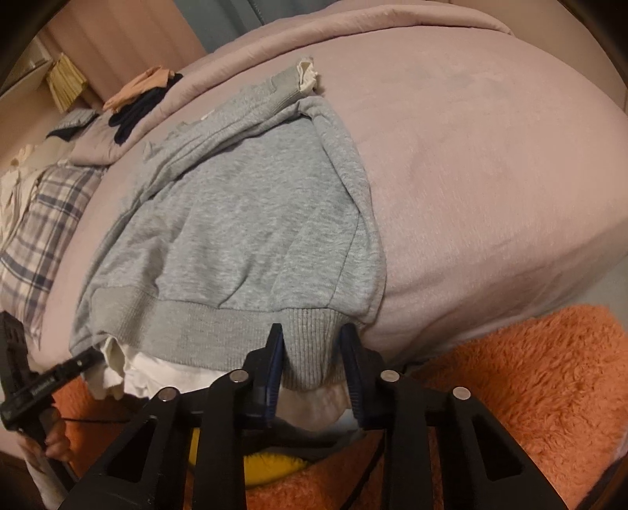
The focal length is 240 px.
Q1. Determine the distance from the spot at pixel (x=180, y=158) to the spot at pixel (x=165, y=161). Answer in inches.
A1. The distance from the spot at pixel (x=180, y=158) to the spot at pixel (x=165, y=161) is 1.1 inches.

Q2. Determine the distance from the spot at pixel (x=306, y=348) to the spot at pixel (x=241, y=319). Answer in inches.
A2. The distance from the spot at pixel (x=306, y=348) to the spot at pixel (x=241, y=319) is 1.7 inches.

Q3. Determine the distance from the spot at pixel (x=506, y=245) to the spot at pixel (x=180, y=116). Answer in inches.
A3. The distance from the spot at pixel (x=506, y=245) to the spot at pixel (x=180, y=116) is 29.5 inches.

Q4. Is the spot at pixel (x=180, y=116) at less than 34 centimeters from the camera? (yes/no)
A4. No

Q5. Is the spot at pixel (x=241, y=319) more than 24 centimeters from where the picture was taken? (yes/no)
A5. No

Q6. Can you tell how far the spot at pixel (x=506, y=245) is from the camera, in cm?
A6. The z-distance from the camera to the spot at pixel (x=506, y=245) is 9.9 centimeters.

